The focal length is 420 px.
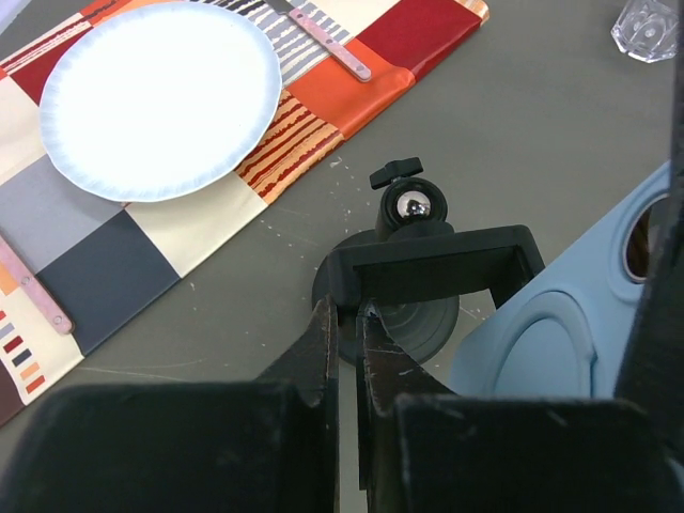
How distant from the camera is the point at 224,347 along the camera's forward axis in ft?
1.054

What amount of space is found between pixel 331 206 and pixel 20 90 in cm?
32.8

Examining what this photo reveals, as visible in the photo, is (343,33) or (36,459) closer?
(36,459)

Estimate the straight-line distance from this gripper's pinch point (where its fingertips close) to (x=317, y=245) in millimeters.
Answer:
202

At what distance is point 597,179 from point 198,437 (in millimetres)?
410

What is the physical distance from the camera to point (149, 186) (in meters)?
0.328

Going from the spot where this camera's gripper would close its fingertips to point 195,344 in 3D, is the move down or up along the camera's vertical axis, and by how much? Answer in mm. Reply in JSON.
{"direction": "down", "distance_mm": 49}

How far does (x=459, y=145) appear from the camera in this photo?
0.375 m

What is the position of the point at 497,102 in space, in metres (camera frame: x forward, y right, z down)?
(0.390, 0.141, -0.146)

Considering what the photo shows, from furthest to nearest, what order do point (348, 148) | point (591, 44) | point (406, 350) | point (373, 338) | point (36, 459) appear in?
point (591, 44) → point (348, 148) → point (406, 350) → point (373, 338) → point (36, 459)

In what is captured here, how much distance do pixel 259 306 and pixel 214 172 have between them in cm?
11.1

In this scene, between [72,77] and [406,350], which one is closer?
[406,350]

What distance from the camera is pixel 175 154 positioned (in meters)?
0.355

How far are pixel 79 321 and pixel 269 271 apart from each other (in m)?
0.156

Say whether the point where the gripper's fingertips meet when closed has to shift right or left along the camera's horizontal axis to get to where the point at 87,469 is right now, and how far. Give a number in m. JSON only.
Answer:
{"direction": "left", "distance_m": 0.020}

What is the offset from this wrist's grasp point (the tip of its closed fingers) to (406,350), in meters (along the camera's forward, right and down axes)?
(0.157, 0.042, 0.049)

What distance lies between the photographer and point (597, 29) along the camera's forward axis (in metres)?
0.416

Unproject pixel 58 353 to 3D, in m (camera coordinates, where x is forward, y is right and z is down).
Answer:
(0.321, -0.225, 0.075)

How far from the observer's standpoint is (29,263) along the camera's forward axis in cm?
34.7

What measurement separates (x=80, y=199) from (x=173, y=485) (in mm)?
410

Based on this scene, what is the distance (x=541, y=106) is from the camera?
1.270 ft

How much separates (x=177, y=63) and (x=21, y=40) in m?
0.188

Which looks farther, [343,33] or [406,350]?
[343,33]

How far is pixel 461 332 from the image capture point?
320mm

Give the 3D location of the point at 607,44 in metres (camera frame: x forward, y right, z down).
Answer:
(0.409, 0.258, -0.211)

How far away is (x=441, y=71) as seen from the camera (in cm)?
40.3

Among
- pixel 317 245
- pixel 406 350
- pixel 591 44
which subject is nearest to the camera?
pixel 406 350
